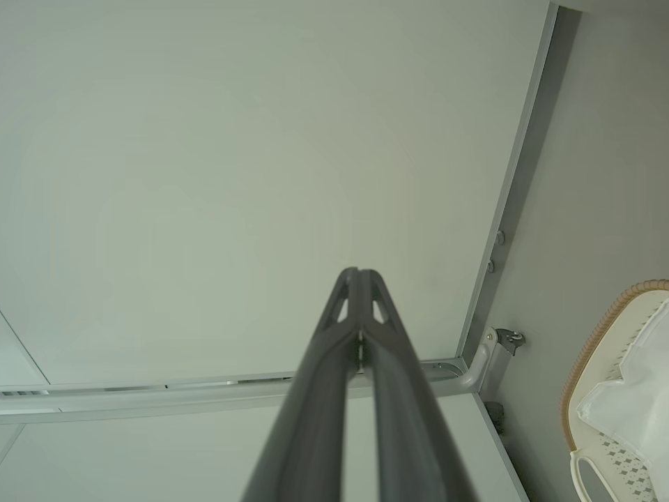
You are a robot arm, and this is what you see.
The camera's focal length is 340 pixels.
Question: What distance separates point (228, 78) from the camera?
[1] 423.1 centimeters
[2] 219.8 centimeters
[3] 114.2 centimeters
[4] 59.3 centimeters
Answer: [4]

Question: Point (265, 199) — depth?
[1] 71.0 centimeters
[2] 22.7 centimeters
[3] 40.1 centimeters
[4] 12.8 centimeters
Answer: [1]

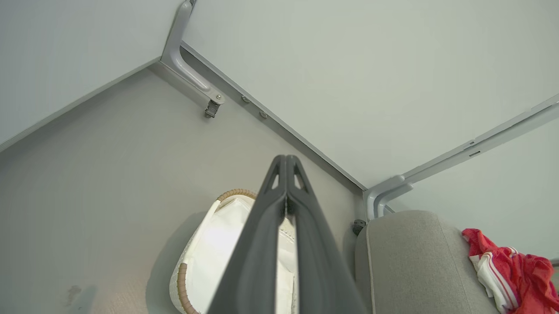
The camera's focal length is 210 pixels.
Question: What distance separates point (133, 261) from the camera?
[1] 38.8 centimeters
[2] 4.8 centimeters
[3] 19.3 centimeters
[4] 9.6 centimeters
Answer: [1]

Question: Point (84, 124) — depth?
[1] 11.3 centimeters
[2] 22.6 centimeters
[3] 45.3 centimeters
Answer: [3]

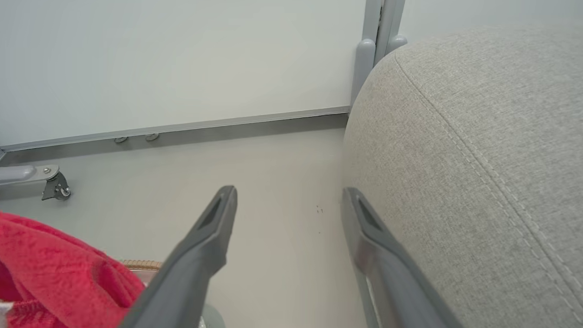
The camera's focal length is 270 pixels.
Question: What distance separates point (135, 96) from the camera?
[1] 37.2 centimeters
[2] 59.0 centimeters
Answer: [2]

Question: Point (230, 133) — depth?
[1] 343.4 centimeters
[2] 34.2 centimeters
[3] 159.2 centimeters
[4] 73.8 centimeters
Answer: [4]

